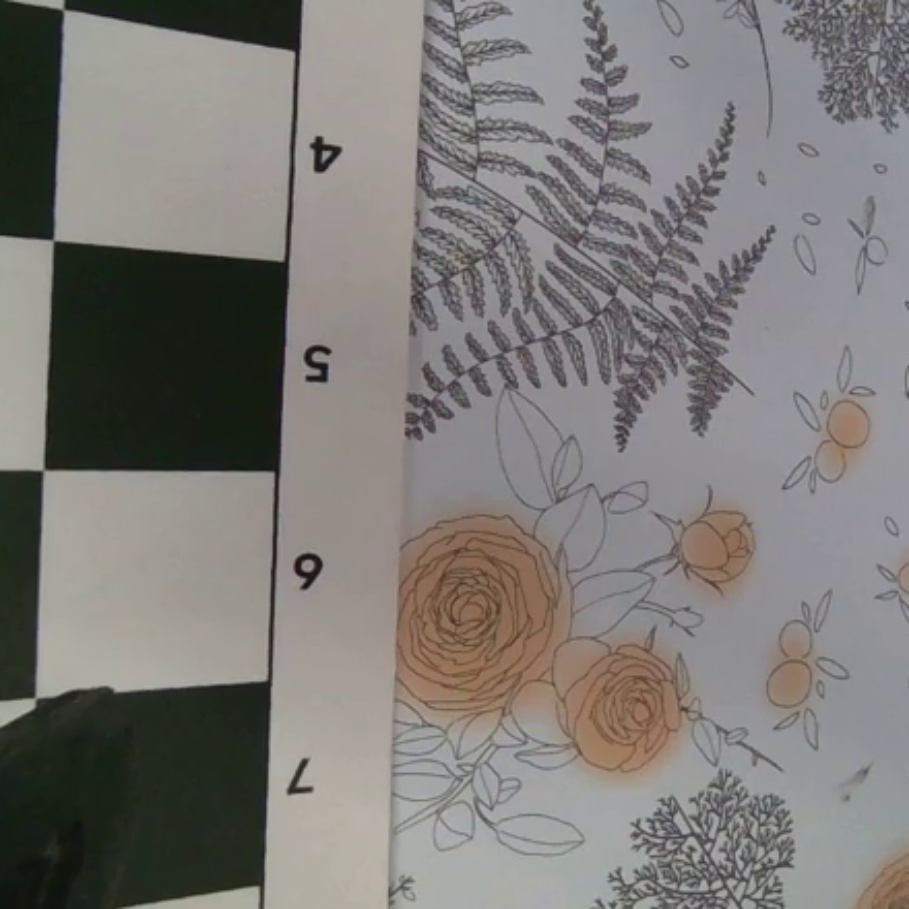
What's the vertical misalignment between the gripper heading and the board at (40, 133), seen in the wrist cam?
Up 5.3 cm
The board sits on which side of the fingers, left or right?
Left
Teleop check — nudging the hand 4 cm forward, would it still be short of the board? (Y/N)
Y
